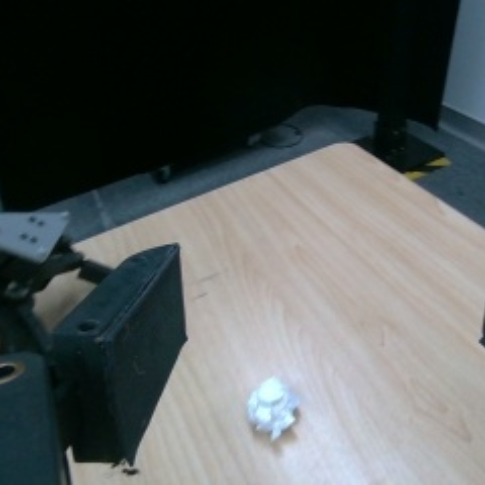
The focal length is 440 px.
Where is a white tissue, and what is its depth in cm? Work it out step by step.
Location: (273, 403)
Edge pixels: (254, 390), (289, 426)
Size in the image = √((289 − 254)² + (426 − 390)²) = 50 px
True size ≈ 3.7 cm
Distance from the camera = focal length × true size ÷ size in the image = 440 × 3.7 ÷ 50 = 32.6 cm
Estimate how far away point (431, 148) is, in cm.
177.3
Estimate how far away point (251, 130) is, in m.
1.818
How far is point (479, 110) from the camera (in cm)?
174.1
